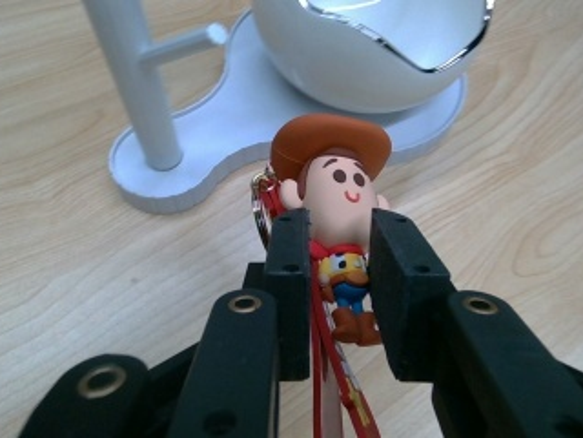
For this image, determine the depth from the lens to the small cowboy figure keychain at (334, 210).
12.4 cm
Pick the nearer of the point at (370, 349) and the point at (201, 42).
the point at (201, 42)
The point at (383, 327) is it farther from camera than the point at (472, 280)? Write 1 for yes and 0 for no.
0
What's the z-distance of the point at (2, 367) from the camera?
17.9 cm
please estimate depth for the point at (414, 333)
7.7 cm
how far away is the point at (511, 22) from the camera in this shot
33.6 cm
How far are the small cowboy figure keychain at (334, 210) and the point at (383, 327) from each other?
4.5 cm
